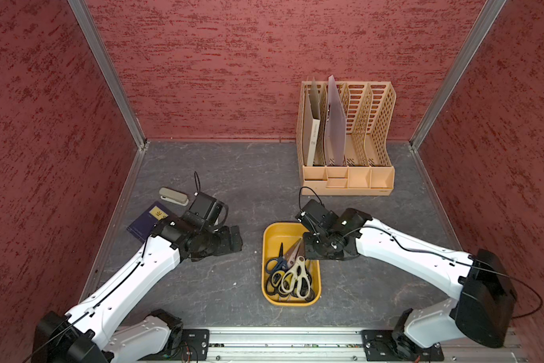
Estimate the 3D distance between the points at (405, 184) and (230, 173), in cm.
67.6
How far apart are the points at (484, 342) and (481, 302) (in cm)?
10.5
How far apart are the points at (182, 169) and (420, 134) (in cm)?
100.4
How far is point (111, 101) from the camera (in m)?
1.050
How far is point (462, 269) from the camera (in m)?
0.444
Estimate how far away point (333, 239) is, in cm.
57.2
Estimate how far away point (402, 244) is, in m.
0.504
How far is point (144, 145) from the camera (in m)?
1.246
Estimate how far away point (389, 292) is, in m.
0.852
